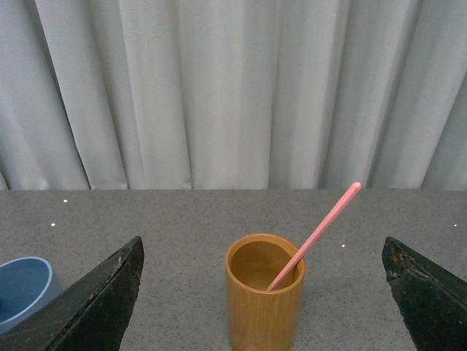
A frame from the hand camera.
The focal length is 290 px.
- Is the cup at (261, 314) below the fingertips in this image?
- Yes.
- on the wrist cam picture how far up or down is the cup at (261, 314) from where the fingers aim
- Down by 187 millimeters.
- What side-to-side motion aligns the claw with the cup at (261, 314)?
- Right by 19 millimeters.
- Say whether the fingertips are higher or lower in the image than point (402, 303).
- Higher.
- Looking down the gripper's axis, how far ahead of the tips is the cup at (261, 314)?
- 103 millimeters.
